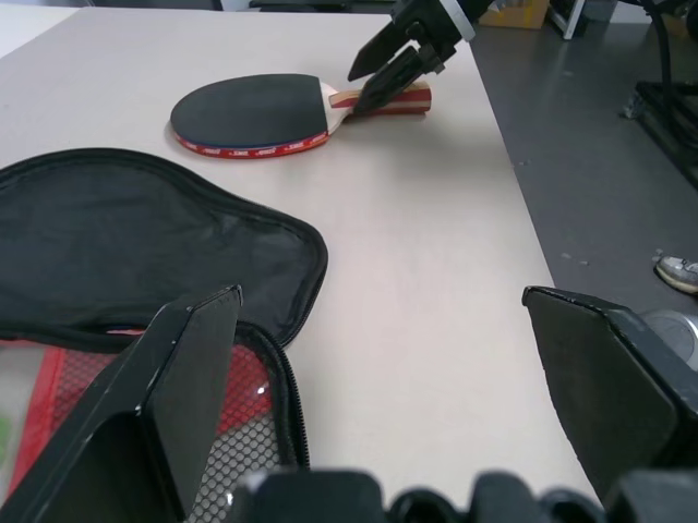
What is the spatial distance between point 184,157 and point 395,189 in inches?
6.95

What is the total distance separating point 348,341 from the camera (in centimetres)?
23.0

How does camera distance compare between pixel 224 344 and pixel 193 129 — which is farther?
pixel 193 129

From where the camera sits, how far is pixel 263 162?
347 millimetres

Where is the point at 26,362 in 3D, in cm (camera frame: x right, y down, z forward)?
(-16.0, 4.9, 21.0)

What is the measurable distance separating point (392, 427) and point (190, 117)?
0.324m

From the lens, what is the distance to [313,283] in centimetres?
24.8

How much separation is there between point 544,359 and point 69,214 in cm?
30.7

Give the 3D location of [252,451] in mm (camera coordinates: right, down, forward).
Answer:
(-39, 76, 171)

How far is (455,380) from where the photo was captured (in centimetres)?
21.6

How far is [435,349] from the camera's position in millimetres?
228

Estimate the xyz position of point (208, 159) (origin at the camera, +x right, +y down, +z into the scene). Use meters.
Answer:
(-0.115, -0.085, 0.351)

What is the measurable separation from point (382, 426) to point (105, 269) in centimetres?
18.7

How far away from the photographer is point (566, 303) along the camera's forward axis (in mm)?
87

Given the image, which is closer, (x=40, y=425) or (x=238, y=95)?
(x=40, y=425)

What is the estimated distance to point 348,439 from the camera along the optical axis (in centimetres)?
19.3

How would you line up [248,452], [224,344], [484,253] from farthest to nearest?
1. [484,253]
2. [248,452]
3. [224,344]

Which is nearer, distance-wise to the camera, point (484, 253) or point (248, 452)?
point (248, 452)

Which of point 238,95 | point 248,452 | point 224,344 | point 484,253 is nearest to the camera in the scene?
point 224,344

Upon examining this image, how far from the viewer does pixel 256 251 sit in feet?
0.876

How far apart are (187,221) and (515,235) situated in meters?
0.221

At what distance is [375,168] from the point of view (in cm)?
34.5

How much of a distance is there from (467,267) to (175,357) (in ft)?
0.749
